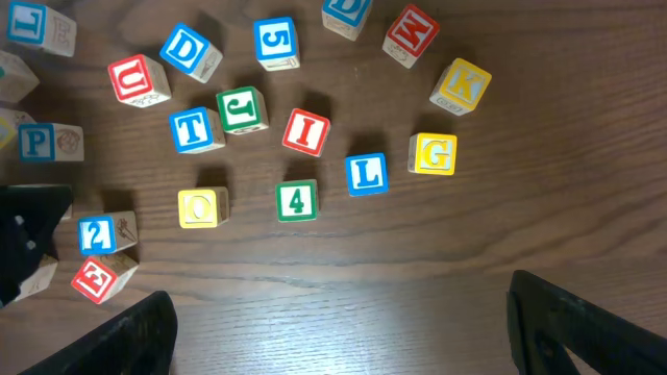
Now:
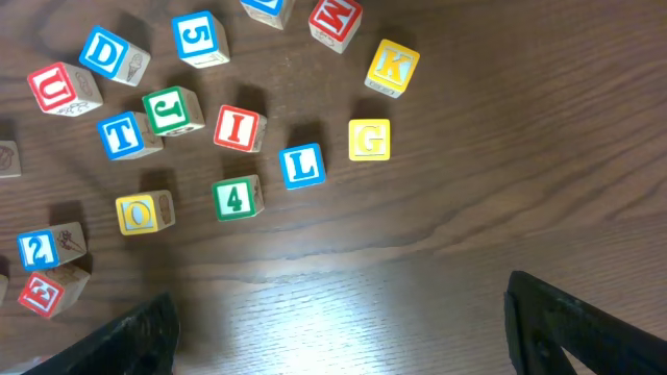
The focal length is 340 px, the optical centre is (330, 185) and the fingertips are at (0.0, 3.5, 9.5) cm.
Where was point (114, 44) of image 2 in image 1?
[195, 41]
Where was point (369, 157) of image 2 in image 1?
[434, 171]
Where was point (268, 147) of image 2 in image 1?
[329, 153]
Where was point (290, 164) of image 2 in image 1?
[356, 171]
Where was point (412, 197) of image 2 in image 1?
[467, 214]
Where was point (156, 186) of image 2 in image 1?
[215, 183]
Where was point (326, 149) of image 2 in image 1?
[387, 160]
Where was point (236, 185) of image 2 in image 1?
[299, 188]
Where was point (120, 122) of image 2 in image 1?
[192, 116]
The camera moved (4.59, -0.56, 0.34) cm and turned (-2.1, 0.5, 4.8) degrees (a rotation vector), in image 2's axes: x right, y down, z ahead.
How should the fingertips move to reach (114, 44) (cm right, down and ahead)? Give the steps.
Match in image 1: (195, 41)
Lens distortion: small
With the camera's turn undone = (195, 41) rotated by (2.1, -0.5, -4.8) degrees = (177, 38)
Shift in x = 177 - 114 = 63 px
Pixels from centre = 177 - 330 = -153 px
Depth = (focal length * move right - pixels from centre * move ahead) / shift = (340 * 4.59 - (-153) * 0.34) / 63 = (1560.6 - (-52.02)) / 63 = 1612.62 / 63 = 25.6 cm
Right of the camera: about -16.5 cm
Down from the camera: about -10.8 cm
From the fingertips = (right, down, depth) - fingertips = (-16.5, -10.8, 25.6) - (0.0, 3.5, 9.5) = (-16.5, -14.3, 16.1) cm
Between the fingers? no
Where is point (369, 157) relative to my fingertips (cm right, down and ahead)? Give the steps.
Match in image 1: (434, 171)
Lens distortion: small
With the camera's turn undone = (434, 171) rotated by (2.1, -0.5, -4.8) degrees = (429, 150)
Shift in x = 429 - 369 = 60 px
Pixels from centre = 429 - 330 = 99 px
Depth = (focal length * move right - pixels from centre * move ahead) / shift = (340 * 4.59 - 99 * 0.34) / 60 = (1560.6 - 33.66) / 60 = 1526.94 / 60 = 25.4 cm
Right of the camera = (x - centre x) * depth / focal length = (369 - 330) * 25.4 / 340 = 2.9 cm
Down from the camera = (y - centre y) * depth / focal length = (157 - 185) * 25.4 / 340 = -2.1 cm
From the fingertips = (right, down, depth) - fingertips = (2.9, -2.1, 25.4) - (0.0, 3.5, 9.5) = (2.9, -5.6, 15.9) cm
Between the fingers? no
